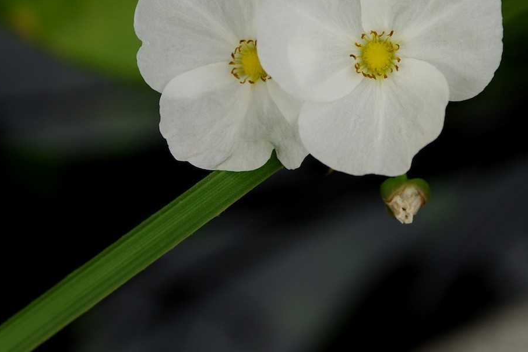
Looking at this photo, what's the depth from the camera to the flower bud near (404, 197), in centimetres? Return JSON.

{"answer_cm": 12.8}

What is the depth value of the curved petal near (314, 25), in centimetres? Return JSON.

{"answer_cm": 12.3}

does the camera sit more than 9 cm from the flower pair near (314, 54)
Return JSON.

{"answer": true}

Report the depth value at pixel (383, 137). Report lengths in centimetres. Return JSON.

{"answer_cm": 12.2}

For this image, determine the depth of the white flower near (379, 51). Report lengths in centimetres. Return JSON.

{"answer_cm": 12.6}

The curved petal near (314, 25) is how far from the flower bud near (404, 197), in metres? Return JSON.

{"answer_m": 0.029}

